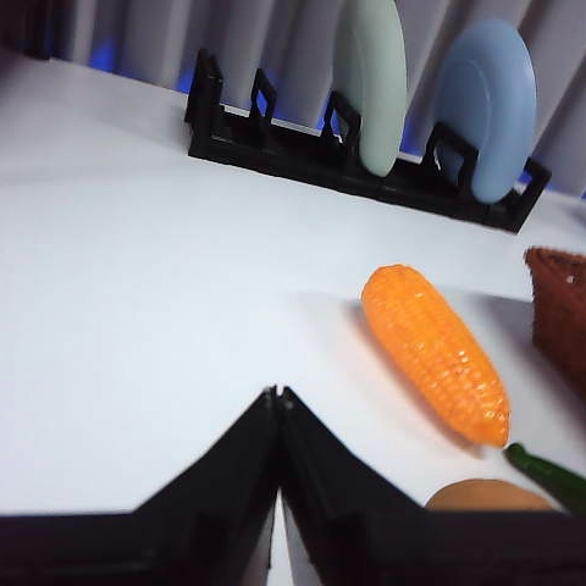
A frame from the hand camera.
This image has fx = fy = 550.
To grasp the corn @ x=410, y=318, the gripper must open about 4.4 cm.
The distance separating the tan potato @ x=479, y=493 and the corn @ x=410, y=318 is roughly 12.8 cm.
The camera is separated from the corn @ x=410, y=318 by 32.7 cm.
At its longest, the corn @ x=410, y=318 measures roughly 12.7 cm.
